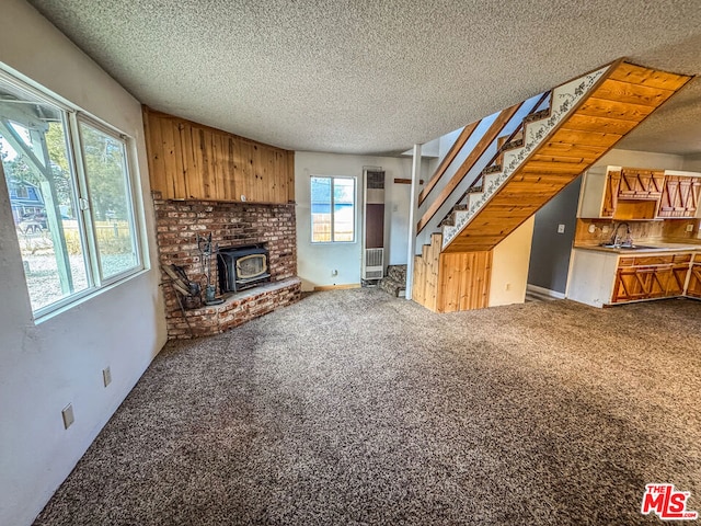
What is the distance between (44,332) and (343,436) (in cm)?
170

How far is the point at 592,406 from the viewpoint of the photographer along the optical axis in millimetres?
2141

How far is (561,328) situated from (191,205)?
182 inches

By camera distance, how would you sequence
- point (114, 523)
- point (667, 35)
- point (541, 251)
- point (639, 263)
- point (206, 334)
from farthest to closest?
1. point (541, 251)
2. point (639, 263)
3. point (206, 334)
4. point (667, 35)
5. point (114, 523)

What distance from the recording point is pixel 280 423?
194 centimetres

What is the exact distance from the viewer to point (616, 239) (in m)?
4.75

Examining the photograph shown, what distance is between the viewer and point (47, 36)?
154 centimetres

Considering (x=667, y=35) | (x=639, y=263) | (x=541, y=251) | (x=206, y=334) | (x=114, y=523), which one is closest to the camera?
(x=114, y=523)

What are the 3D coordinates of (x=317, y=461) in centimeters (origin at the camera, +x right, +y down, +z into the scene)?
(-19, 113, 164)

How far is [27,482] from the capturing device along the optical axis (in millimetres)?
1304

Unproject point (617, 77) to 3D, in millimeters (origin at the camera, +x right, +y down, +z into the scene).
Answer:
(1812, -1261, 1969)

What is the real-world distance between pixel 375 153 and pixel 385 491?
15.3ft

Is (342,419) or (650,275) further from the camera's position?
(650,275)

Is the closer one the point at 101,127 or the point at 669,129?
the point at 101,127

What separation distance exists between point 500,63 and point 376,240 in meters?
3.50

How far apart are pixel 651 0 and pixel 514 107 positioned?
1564 millimetres

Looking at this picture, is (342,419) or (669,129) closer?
(342,419)

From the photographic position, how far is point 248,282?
4035 millimetres

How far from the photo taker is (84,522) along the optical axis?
4.34 feet

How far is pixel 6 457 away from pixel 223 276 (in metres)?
2.66

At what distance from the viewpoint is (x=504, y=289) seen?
4.41 metres

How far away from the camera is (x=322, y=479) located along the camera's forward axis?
5.04ft

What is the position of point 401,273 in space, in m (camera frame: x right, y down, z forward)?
(0.91, 0.19, 5.16)
